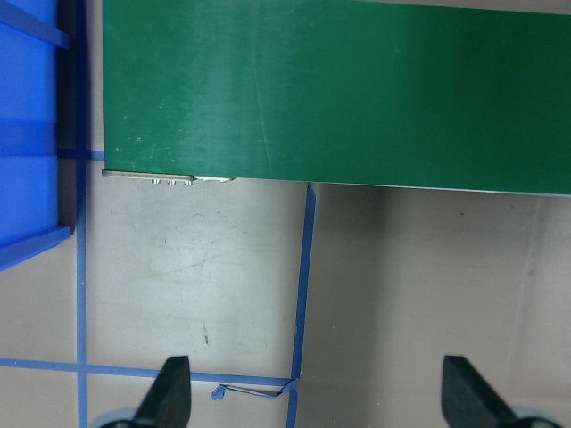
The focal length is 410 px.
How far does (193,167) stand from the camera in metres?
0.358

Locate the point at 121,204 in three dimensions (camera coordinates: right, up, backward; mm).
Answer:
(-175, 12, -435)

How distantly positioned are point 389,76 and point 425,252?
195 mm

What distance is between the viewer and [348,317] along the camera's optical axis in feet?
1.498

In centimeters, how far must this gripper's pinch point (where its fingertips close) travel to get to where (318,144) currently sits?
23.0

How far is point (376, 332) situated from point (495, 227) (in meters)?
0.171

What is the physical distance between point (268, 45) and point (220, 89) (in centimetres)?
5.3

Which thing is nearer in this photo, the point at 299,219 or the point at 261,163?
the point at 261,163

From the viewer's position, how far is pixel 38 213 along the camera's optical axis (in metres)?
0.393

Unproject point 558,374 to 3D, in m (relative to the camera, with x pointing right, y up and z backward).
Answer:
(0.308, -0.181, -0.470)

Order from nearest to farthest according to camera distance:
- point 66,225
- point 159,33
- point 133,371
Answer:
point 159,33
point 66,225
point 133,371

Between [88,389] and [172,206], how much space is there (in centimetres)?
23.4

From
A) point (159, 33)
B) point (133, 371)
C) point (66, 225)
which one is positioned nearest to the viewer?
point (159, 33)

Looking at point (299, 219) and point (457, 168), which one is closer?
point (457, 168)

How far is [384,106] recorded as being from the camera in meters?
0.353

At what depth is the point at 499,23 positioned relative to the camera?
344 millimetres

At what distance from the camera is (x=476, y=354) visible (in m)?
0.465

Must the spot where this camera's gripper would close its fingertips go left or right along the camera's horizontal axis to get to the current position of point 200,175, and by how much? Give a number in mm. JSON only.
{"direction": "left", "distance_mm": 88}

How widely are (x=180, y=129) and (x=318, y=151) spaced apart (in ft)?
0.393

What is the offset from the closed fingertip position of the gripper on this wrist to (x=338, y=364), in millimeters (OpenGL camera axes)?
(45, -110, -305)

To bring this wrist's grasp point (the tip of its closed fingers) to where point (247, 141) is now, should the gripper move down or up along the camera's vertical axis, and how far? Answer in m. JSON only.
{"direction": "up", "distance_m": 0.121}

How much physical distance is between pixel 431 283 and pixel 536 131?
184 millimetres

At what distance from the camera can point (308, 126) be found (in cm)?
35.4

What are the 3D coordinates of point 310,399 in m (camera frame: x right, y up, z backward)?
(0.026, -0.210, -0.472)

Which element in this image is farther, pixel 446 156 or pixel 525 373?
pixel 525 373

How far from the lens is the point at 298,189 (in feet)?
1.423

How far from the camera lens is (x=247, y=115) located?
0.353 metres
